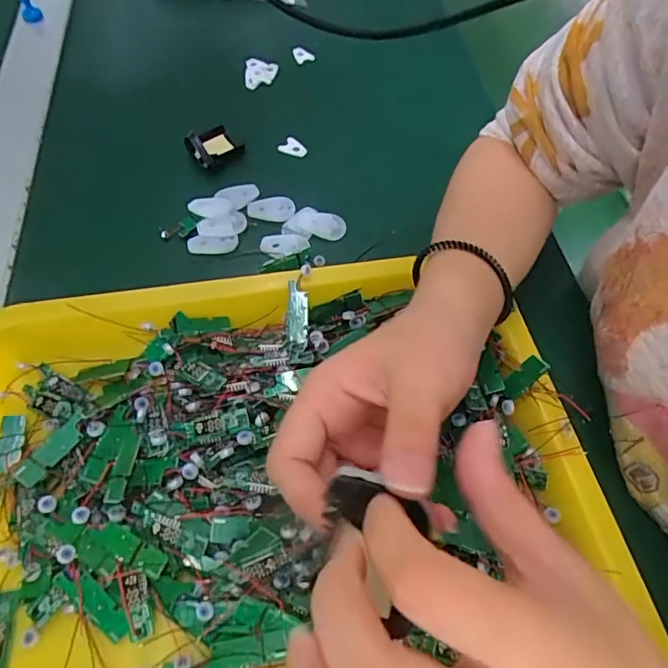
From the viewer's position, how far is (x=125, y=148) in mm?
680

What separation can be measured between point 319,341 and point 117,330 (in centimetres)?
12.4

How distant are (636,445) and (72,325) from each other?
320 mm

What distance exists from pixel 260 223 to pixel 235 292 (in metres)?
0.089

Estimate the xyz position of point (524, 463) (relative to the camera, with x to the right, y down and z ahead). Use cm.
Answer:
(10.3, 7.0, 27.4)

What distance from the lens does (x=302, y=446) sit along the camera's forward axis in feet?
0.624

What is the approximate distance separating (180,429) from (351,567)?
6.58 inches

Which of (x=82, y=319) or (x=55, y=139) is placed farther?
(x=55, y=139)

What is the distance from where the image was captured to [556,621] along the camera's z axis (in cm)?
12.9

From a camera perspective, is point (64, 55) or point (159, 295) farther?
point (64, 55)

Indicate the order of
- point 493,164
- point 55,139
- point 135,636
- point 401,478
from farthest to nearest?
point 55,139, point 493,164, point 135,636, point 401,478

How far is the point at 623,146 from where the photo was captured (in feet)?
0.829

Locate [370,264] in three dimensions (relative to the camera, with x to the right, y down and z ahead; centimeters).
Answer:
(2.4, -4.5, 32.9)

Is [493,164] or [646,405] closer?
[646,405]

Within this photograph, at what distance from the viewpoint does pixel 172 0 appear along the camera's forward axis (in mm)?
578

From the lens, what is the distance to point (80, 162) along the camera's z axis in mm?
675

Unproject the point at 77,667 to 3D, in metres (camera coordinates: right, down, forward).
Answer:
(-0.119, 0.155, 0.235)

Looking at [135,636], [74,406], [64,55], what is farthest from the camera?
[64,55]

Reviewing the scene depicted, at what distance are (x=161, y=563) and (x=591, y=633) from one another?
7.54 inches

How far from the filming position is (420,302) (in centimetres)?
23.2

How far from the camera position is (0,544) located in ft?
0.835

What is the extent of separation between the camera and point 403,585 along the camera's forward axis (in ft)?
0.401

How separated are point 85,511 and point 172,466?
0.046 meters
